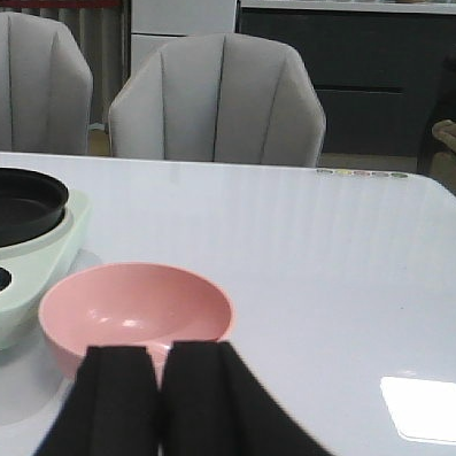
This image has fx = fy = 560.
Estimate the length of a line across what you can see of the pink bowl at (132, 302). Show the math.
True size ≈ 12.9 cm
Edges: (40, 323), (233, 315)
Size in the image = √((233 − 40)² + (323 − 315)²) = 193 px
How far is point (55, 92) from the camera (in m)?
1.74
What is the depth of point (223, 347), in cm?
11.0
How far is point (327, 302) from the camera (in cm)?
51.7
